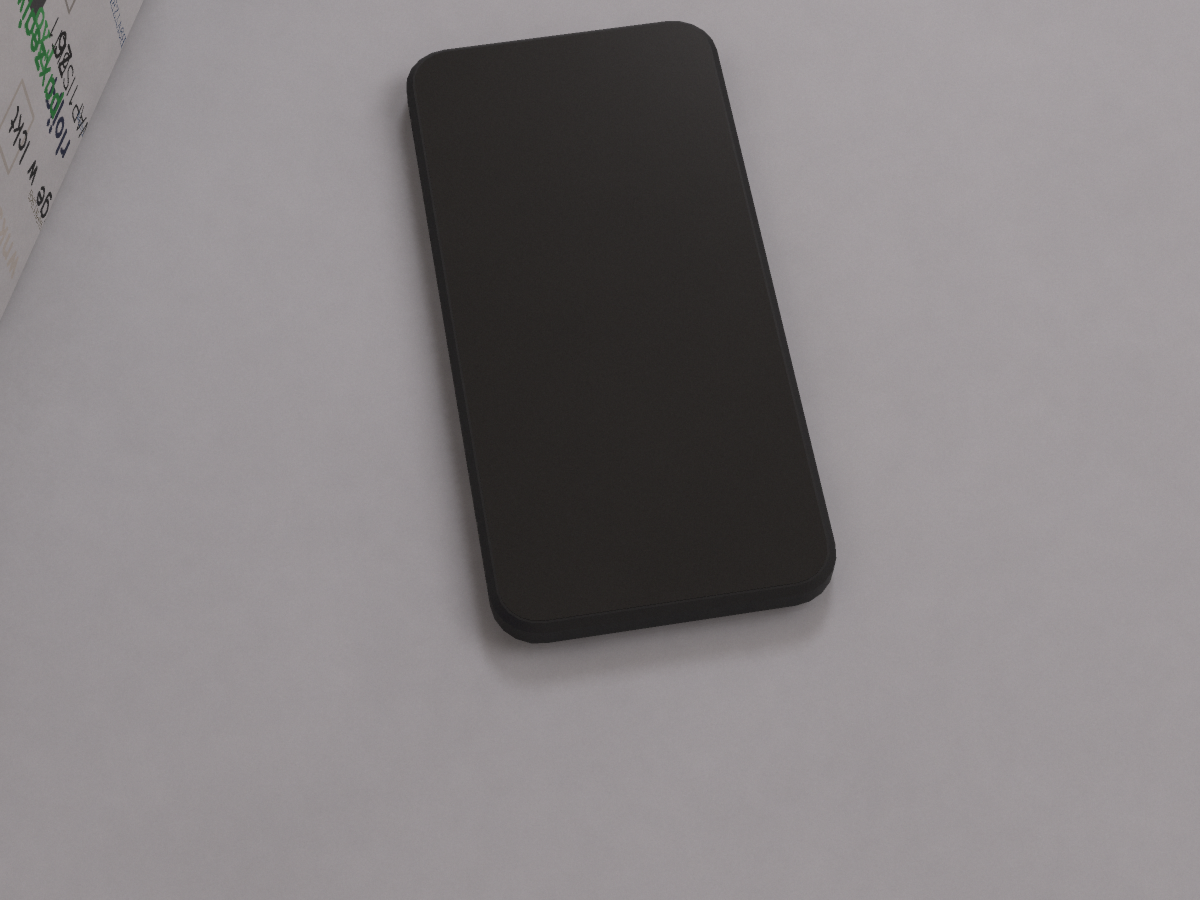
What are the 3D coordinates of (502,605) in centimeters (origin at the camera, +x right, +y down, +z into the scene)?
(-2.0, 3.1, 51.0)

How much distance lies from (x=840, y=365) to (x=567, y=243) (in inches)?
2.57

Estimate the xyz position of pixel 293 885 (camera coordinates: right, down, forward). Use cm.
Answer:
(-6.0, 8.5, 49.0)

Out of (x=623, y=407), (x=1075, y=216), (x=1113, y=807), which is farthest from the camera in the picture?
(x=1075, y=216)

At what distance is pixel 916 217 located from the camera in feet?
1.86

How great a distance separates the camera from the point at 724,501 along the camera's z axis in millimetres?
522

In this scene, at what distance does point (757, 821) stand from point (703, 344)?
10.5 cm

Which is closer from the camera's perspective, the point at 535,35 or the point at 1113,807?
the point at 1113,807

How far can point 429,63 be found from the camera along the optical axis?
22.66 inches

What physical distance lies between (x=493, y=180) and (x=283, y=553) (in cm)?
9.8

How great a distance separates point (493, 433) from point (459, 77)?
93 mm

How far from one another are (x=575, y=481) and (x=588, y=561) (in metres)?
0.02

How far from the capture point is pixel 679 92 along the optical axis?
0.57m

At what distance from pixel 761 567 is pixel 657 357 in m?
0.05

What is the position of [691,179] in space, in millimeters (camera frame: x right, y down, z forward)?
(20, -60, 561)

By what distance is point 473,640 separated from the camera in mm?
515

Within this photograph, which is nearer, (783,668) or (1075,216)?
(783,668)

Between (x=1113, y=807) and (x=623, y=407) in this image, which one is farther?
(x=623, y=407)

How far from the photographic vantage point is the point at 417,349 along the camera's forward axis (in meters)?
0.55

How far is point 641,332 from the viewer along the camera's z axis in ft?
1.78

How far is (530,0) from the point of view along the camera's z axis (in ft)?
1.95

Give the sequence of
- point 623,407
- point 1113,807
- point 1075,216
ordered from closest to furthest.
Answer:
point 1113,807 → point 623,407 → point 1075,216

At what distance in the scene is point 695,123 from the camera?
1.864ft
